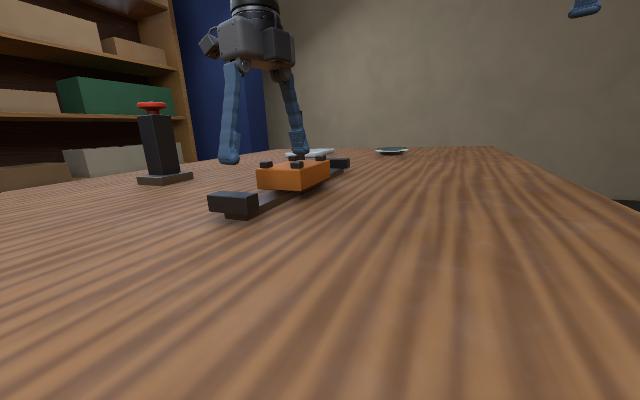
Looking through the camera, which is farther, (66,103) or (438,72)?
(438,72)

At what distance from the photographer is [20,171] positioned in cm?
210.3

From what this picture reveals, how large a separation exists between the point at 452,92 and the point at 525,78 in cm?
73.5

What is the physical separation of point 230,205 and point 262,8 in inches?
9.64

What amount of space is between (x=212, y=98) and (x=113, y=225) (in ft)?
12.004

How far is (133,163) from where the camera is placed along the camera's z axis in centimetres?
290.2

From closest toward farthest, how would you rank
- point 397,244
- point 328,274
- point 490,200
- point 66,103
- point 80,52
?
point 328,274 → point 397,244 → point 490,200 → point 80,52 → point 66,103

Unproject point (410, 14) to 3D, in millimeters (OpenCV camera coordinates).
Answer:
(1110, -2276, 3299)

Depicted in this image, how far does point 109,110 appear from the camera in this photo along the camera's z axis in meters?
2.663

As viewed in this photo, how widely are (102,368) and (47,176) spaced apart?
3053 mm

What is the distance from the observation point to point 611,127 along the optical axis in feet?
9.300

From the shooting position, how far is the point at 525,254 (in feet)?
0.702

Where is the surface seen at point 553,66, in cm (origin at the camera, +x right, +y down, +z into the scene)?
(251.5, -143.8, 289.7)

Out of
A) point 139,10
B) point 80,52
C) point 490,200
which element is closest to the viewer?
point 490,200

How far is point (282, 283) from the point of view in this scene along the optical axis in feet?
0.622

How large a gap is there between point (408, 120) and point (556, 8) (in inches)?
69.25

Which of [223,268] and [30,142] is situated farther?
[30,142]

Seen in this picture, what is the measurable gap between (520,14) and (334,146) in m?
2.578

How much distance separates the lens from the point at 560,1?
275.2cm

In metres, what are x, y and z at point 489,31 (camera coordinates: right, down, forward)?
(1.915, -1.904, 3.038)

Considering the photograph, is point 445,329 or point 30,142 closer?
point 445,329

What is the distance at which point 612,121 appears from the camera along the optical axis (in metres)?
2.820

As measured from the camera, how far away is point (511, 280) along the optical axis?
180mm
